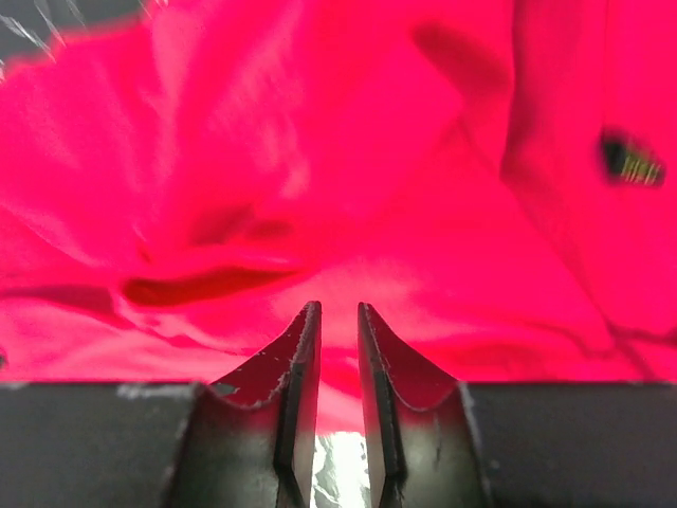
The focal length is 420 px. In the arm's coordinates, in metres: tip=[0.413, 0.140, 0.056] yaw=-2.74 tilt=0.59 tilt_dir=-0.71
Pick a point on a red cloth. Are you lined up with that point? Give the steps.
Red cloth: pixel (222, 164)
Where the gripper would land: (361, 276)
Error right in the image ≈ -0.059 m
Error up in the image ≈ 0.047 m
Image right, in the arm's axes = (cos(yaw), sin(yaw)) = (cos(-2.74), sin(-2.74)) = (-0.920, -0.391)
Image up, in the arm's axes = (-sin(yaw), cos(yaw)) = (0.391, -0.920)
Move = error right · image right + error up · image up = -0.059 · (-0.920, -0.391) + 0.047 · (0.391, -0.920) = (0.073, -0.020) m
Goal = tip + move = (0.413, 0.140) + (0.073, -0.020) = (0.486, 0.120) m
Length of the move = √(0.073² + (-0.020)²) = 0.076 m
Lined up (within 0.02 m)? 0.076 ≥ 0.02, so no
